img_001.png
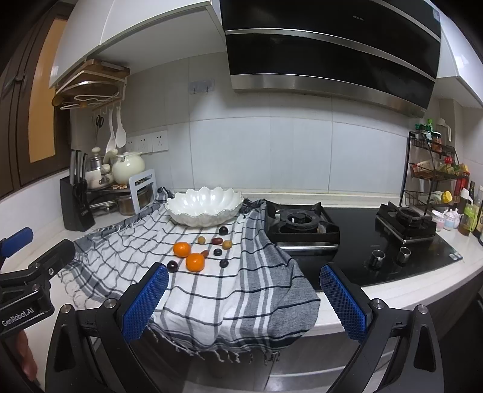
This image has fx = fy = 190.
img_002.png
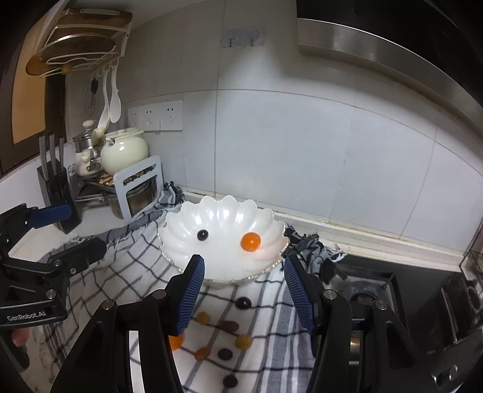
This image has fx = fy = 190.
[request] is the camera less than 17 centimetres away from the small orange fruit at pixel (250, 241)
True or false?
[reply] False.
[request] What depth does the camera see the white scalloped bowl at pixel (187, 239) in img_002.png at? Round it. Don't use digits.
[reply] Forty-four centimetres.
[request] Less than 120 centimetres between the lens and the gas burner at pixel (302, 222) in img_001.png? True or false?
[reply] True.
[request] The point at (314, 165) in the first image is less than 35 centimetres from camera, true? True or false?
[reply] False.
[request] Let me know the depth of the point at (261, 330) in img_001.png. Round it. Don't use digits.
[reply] Twenty-six centimetres.
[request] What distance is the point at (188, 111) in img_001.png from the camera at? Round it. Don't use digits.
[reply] Sixty-nine centimetres.
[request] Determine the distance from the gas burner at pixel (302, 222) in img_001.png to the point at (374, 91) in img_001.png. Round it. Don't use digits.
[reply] Fifty-eight centimetres.
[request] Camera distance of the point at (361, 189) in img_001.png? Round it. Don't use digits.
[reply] Seventy-four centimetres.
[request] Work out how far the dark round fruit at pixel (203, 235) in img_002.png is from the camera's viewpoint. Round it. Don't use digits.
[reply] Forty-four centimetres.
